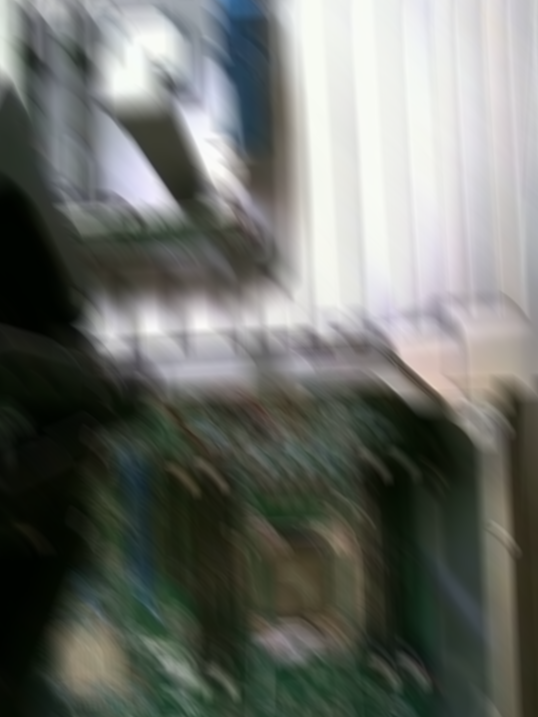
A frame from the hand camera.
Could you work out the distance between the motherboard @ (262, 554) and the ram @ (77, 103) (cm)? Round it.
Approximately 37 cm.
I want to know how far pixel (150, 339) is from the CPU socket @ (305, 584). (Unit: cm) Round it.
Approximately 22 cm.
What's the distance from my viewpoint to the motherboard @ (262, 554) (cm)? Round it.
Approximately 35 cm.
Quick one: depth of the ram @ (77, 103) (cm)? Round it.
Approximately 37 cm.
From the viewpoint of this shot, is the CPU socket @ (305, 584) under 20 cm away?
No.
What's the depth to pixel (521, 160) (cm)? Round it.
Approximately 37 cm.
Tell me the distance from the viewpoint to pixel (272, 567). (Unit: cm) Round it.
Approximately 35 cm.
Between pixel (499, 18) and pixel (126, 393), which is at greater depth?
Pixel (499, 18).
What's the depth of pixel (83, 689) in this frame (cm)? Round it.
Approximately 35 cm.
